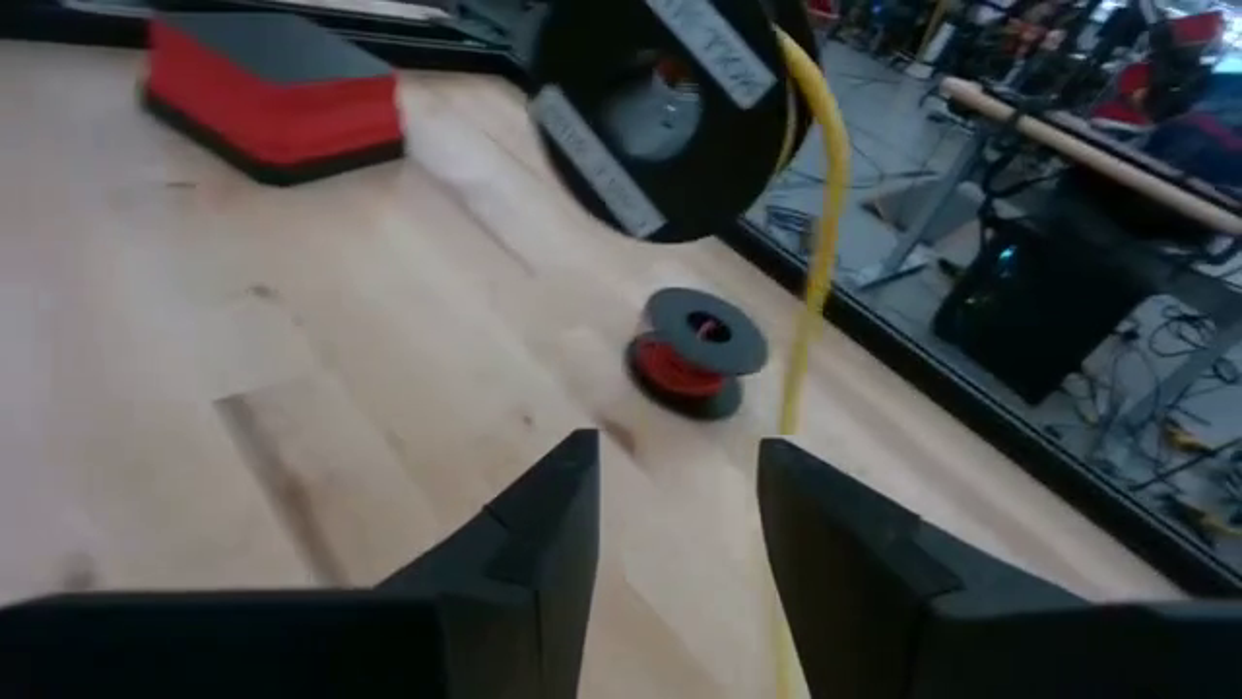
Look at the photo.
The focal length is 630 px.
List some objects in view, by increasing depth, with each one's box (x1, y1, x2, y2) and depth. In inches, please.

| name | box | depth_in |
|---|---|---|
| black spool | [532, 0, 800, 243] | 5.8 |
| wooden desk | [0, 43, 1176, 699] | 9.3 |
| red wire spool | [627, 289, 767, 419] | 11.7 |
| red and black eraser | [142, 12, 404, 186] | 13.1 |

